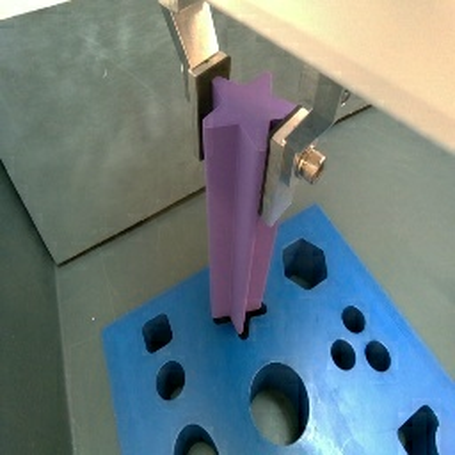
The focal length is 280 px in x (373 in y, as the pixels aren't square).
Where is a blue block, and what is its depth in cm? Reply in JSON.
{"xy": [359, 375], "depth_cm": 21.0}
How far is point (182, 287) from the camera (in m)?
0.257
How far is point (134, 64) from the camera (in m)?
0.340
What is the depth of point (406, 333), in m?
0.223
